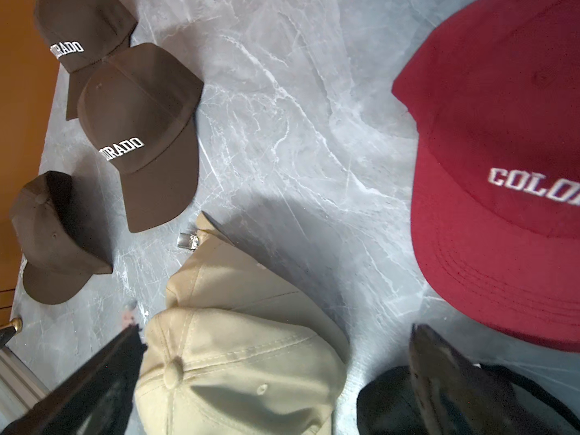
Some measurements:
Question: Splitting the image with a vertical line between the beige cap near (245, 369) and the brown cap near (139, 100), is the brown cap near (139, 100) in the left or right part?
Answer: Left

Question: Copying the photo's arrangement of the beige cap near (245, 369) and the brown cap near (139, 100) onto a shelf, which side would the beige cap near (245, 369) occupy, right or left?
Answer: Right

Question: Were both items moved onto the same ray from the camera without changing their distances, which would be the occluder, the brown cap near (139, 100) or the beige cap near (245, 369)?
Answer: The beige cap

Question: Making a collage where they overlap and the real depth order is kept, which of the beige cap near (245, 369) or the brown cap near (139, 100) goes behind?
Answer: The brown cap

